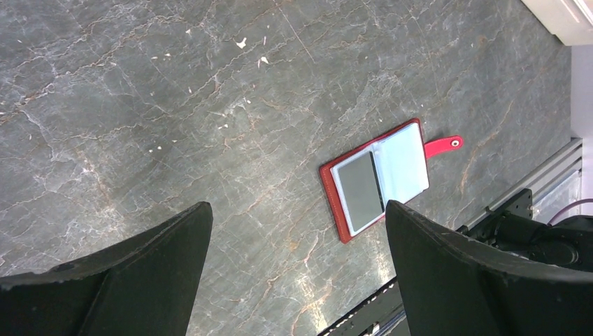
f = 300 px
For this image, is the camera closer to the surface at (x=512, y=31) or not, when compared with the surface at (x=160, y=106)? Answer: Nope
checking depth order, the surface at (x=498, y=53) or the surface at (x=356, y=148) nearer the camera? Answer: surface at (x=356, y=148)
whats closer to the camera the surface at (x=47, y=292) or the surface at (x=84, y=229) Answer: surface at (x=47, y=292)
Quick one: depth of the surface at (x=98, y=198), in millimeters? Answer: 244
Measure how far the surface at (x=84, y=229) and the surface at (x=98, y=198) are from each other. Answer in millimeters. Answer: 27
